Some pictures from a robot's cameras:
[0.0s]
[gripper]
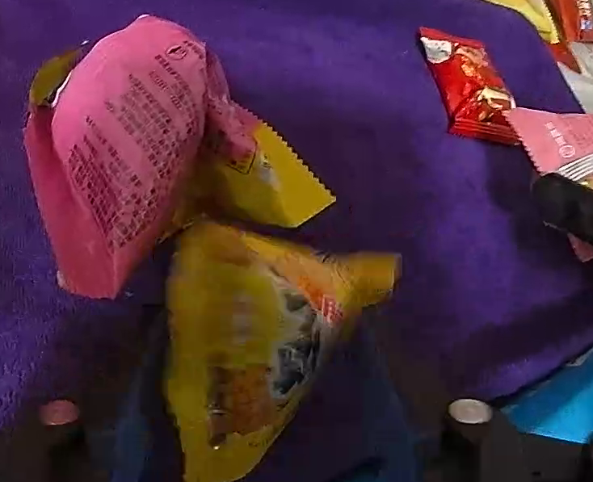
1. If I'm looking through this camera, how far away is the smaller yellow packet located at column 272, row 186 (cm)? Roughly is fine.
14 cm, roughly.
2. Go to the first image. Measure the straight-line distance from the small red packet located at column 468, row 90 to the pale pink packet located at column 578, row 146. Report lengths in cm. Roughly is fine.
roughly 8 cm
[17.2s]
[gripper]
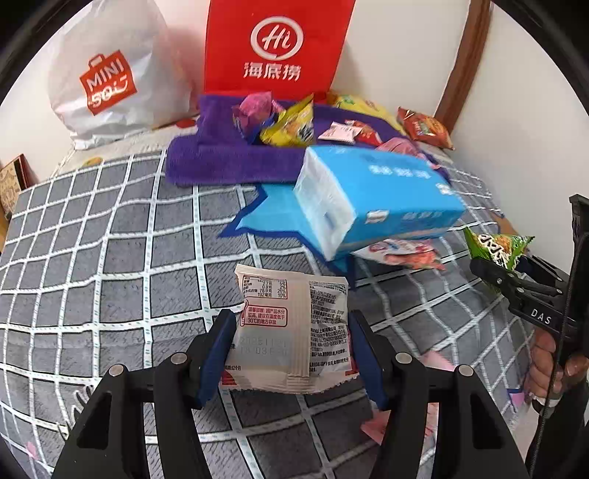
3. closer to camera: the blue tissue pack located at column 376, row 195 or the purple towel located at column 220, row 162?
The blue tissue pack is nearer.
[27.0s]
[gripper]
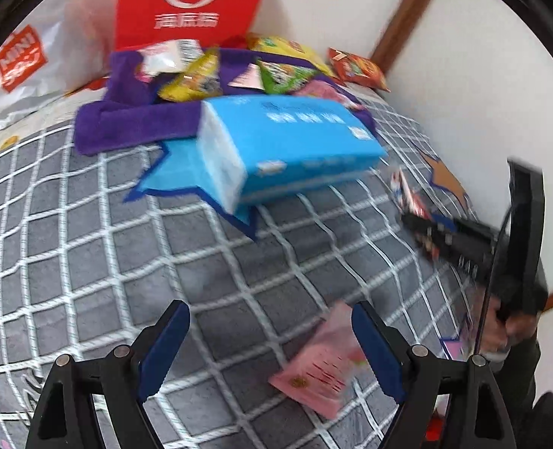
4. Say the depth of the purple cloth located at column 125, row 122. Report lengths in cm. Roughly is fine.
Roughly 16 cm.
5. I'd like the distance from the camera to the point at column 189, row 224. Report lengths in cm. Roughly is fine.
Roughly 16 cm.
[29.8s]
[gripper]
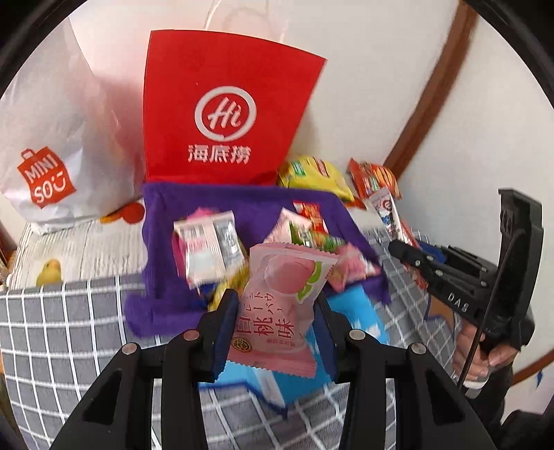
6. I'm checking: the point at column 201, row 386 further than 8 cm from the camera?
Yes
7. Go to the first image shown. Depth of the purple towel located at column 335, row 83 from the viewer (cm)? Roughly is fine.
Depth: 23 cm.
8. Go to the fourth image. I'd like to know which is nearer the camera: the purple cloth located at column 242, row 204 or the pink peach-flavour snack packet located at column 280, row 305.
Looks like the pink peach-flavour snack packet.
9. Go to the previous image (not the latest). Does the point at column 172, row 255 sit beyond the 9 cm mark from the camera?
Yes
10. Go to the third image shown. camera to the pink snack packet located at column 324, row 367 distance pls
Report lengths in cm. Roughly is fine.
Around 12 cm.
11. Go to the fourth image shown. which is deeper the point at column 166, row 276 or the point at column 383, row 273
The point at column 383, row 273, by depth.
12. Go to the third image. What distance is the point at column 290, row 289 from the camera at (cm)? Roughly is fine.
About 16 cm from the camera.
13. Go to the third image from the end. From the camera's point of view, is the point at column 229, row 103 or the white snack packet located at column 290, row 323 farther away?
Probably the point at column 229, row 103.
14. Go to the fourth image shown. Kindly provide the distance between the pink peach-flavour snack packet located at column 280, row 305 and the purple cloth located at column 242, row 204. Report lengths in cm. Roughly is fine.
The distance is about 27 cm.
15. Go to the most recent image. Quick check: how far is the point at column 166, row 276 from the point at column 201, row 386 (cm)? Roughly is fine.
Around 13 cm, point to point.
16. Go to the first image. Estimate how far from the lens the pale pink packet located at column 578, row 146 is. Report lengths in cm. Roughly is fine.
Its depth is about 18 cm.
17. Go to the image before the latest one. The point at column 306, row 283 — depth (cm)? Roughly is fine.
I'd say 16 cm.
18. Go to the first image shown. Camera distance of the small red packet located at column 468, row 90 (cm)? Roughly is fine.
Approximately 25 cm.
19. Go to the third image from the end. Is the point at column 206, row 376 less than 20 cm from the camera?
Yes
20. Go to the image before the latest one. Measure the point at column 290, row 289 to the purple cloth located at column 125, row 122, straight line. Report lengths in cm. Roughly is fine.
About 20 cm.
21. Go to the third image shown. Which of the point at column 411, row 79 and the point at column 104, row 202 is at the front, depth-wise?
The point at column 104, row 202, I think.
